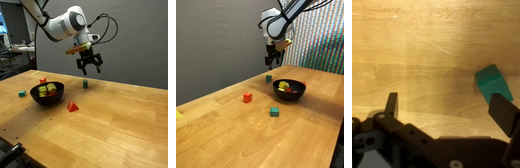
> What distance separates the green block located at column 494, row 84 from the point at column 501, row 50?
2.1 inches
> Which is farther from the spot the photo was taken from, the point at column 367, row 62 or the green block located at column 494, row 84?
The point at column 367, row 62
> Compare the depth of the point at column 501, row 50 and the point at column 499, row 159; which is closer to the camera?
The point at column 499, row 159
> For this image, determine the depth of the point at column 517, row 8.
8.3 inches
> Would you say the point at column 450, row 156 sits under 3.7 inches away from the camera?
Yes
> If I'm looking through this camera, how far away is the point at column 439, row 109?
10.5 inches
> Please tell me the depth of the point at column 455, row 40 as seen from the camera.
9.1 inches
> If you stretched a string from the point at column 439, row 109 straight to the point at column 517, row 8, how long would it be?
6.4 inches
